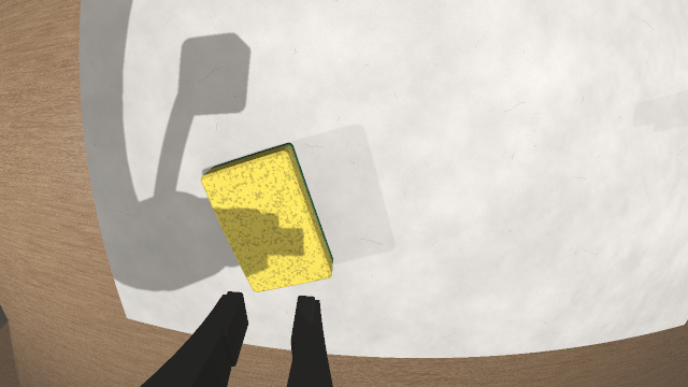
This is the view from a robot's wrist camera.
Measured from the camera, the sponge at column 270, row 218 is 229 mm away.
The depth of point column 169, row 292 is 290 mm.
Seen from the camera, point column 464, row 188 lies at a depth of 243 mm.
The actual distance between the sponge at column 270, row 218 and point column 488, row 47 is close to 190 mm.
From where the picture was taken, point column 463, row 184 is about 242 mm away.
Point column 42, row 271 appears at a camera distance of 1298 mm.
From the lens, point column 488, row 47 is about 204 mm away.
